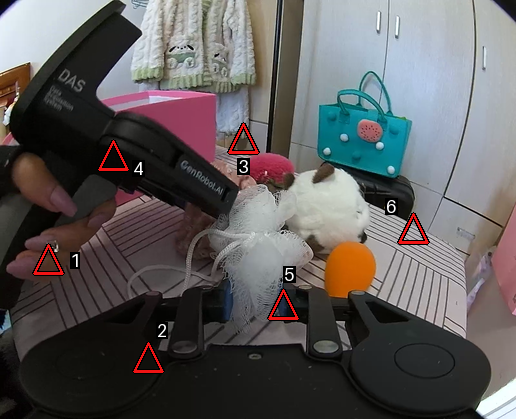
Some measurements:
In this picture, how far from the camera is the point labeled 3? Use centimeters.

In camera coordinates, the point labeled 3 has a depth of 127.0 cm.

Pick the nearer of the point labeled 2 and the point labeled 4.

From the camera's viewpoint, the closer of the point labeled 2 and the point labeled 4 is the point labeled 2.

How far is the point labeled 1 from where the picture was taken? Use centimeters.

In camera coordinates, the point labeled 1 has a depth of 9.7 cm.

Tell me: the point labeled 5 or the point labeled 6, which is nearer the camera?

Comparing how far the point labeled 5 and the point labeled 6 are from the camera, the nearer is the point labeled 5.

